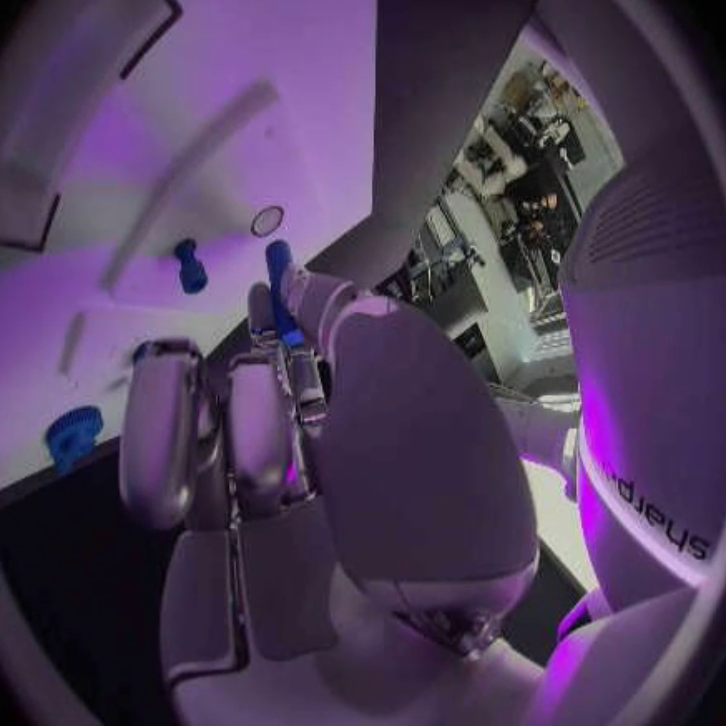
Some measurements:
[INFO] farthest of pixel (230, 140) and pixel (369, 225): pixel (369, 225)
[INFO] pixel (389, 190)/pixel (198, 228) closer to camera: pixel (198, 228)
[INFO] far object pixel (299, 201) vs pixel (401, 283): pixel (401, 283)
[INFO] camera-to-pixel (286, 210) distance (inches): 5
